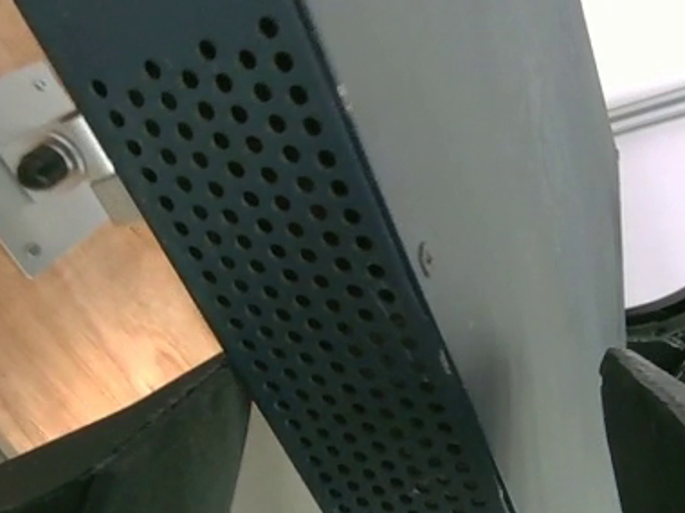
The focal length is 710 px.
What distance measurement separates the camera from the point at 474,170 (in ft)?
0.504

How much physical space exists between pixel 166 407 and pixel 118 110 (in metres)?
0.047

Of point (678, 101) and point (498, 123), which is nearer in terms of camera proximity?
point (498, 123)

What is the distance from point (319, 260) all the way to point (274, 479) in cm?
48.1

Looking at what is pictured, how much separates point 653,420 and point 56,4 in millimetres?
110

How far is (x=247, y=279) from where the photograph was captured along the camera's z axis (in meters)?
0.124

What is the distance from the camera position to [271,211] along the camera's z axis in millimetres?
115

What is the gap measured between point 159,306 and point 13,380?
11.5 centimetres

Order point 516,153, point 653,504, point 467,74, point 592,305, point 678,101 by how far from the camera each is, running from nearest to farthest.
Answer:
1. point 653,504
2. point 467,74
3. point 516,153
4. point 592,305
5. point 678,101

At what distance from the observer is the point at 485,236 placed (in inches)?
5.96

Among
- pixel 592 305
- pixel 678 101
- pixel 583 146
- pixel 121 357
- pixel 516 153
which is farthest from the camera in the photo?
pixel 678 101

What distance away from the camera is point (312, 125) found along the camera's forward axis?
0.347 ft

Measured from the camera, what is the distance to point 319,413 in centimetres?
13.6

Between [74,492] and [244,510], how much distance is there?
473mm

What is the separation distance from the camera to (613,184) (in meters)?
0.453

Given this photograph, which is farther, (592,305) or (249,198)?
(592,305)

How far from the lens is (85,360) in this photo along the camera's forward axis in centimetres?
43.0

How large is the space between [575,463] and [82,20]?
16.4 cm

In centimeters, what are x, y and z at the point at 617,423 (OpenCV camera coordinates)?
(5.2, 3.2, 12.8)

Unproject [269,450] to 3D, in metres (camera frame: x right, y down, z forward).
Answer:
(-0.057, 0.154, 0.563)

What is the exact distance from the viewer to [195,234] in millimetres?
123

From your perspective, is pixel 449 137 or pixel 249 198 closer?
pixel 249 198

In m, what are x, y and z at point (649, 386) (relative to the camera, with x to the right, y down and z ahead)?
(0.051, 0.022, 0.113)
